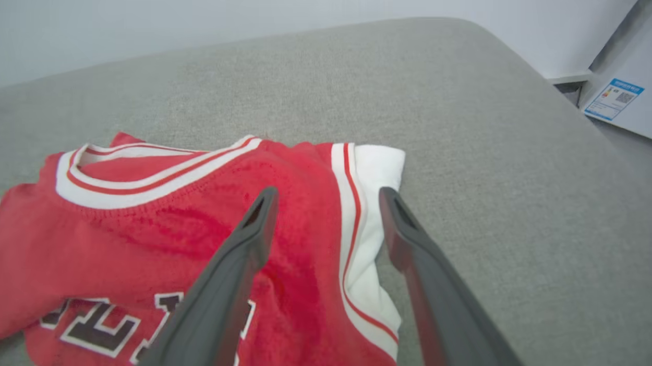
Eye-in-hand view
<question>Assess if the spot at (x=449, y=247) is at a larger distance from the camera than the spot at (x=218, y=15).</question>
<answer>no</answer>
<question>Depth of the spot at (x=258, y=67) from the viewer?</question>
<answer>305 mm</answer>
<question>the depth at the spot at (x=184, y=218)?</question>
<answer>150 mm</answer>
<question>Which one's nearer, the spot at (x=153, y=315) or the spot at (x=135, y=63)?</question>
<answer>the spot at (x=153, y=315)</answer>
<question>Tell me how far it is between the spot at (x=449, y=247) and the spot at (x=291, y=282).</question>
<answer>108 mm</answer>
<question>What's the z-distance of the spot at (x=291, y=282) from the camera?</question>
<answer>145 mm</answer>
